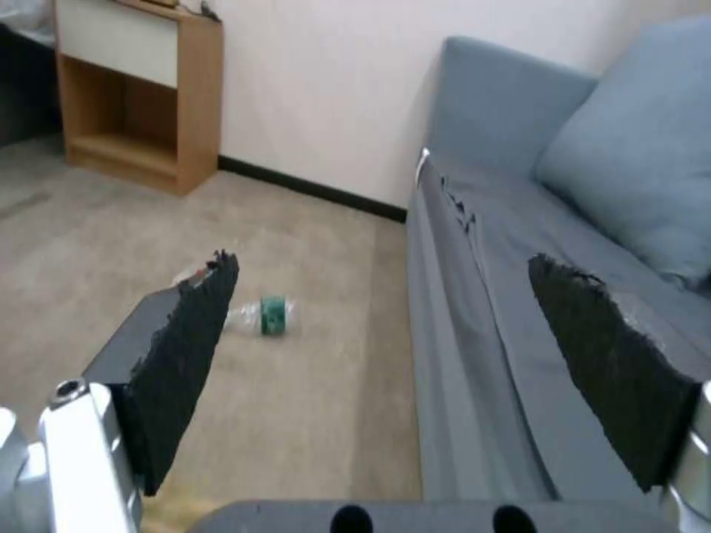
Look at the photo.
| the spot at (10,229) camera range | 35.6 inches. |
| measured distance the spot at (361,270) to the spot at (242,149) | 28.6 inches. |
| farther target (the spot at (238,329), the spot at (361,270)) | The spot at (361,270). |
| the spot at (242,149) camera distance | 60.2 inches. |
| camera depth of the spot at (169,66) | 44.3 inches. |
